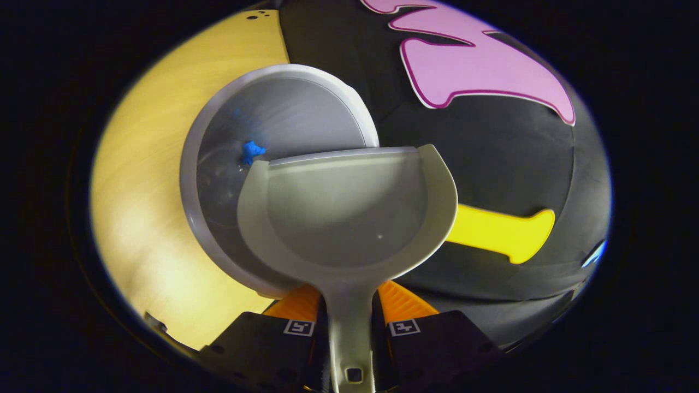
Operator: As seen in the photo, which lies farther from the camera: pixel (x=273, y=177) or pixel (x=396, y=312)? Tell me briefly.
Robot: Of pixel (x=273, y=177) and pixel (x=396, y=312), the more remote from the camera is pixel (x=273, y=177).
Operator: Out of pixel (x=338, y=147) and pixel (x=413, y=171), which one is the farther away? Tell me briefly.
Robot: Between pixel (x=338, y=147) and pixel (x=413, y=171), the more distant from the lens is pixel (x=338, y=147).
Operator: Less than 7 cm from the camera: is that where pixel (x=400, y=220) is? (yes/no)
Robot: no
